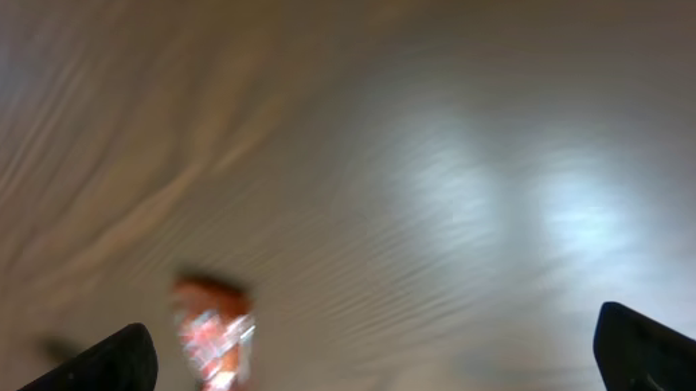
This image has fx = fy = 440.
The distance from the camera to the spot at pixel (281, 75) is 19.4 centimetres.
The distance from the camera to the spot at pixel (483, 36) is 16.5 centimetres.
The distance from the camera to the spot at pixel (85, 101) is 22.7 centimetres.
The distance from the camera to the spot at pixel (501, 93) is 17.5 centimetres.
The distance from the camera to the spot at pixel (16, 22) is 21.0 centimetres.
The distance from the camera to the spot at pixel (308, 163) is 21.7 centimetres.
